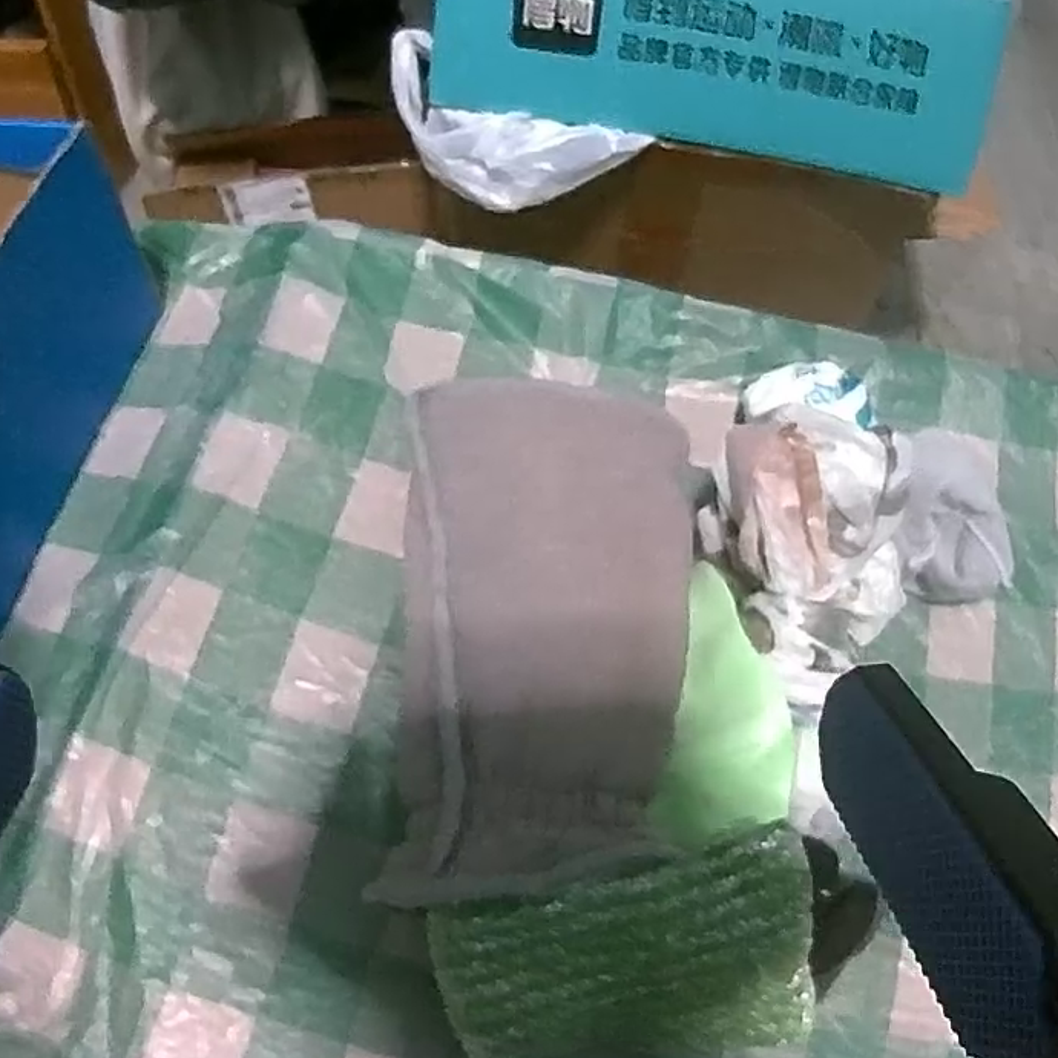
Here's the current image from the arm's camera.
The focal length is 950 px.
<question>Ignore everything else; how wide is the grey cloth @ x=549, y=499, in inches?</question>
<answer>3.5 inches</answer>
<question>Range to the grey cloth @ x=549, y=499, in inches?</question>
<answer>12.7 inches</answer>
